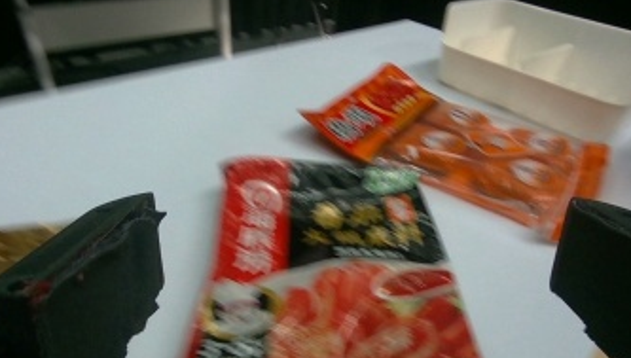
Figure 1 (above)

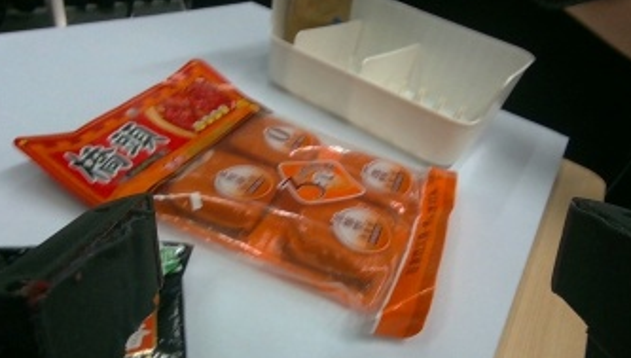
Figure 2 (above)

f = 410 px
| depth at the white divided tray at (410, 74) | 47 centimeters |
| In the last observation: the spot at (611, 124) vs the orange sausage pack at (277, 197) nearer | The orange sausage pack at (277, 197) |
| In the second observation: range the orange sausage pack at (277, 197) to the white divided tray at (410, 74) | 29 centimeters |
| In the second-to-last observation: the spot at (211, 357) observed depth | 17 centimeters |
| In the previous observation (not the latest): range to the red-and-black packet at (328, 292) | 21 centimeters |
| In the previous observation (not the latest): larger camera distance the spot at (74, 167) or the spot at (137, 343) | The spot at (74, 167) |
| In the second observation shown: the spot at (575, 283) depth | 8 centimeters |
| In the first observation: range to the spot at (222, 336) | 18 centimeters |
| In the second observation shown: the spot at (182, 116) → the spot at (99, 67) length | 13 centimeters |
